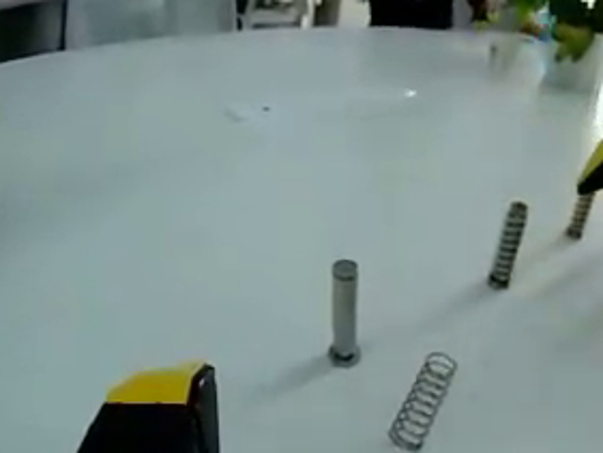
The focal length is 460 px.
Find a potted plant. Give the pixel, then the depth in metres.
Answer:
(586, 1), 0.665 metres

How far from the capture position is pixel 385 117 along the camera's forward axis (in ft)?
1.82

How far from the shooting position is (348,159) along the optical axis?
0.43 metres

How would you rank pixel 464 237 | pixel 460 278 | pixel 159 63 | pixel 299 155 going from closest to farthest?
pixel 460 278 → pixel 464 237 → pixel 299 155 → pixel 159 63

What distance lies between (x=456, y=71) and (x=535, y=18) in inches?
8.67

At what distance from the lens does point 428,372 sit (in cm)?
21.5

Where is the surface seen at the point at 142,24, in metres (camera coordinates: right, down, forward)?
(-0.434, -0.475, 1.023)

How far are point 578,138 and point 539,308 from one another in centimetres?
39.1

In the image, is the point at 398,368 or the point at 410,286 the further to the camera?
the point at 410,286

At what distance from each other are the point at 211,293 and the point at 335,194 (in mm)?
151

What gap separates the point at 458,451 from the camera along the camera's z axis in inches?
6.84

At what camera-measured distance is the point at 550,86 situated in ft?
2.52

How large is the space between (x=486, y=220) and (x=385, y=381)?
18.6 cm

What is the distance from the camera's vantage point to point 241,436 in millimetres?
186

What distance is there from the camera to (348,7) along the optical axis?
2948 mm

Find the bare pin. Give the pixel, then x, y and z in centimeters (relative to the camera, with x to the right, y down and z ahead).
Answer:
(346, 312), at (2.0, 4.0, 20.9)

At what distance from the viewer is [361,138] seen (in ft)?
1.60

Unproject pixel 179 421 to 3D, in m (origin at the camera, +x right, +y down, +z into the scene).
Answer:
(-0.029, 0.041, 0.090)

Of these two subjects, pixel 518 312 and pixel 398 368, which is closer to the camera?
pixel 398 368
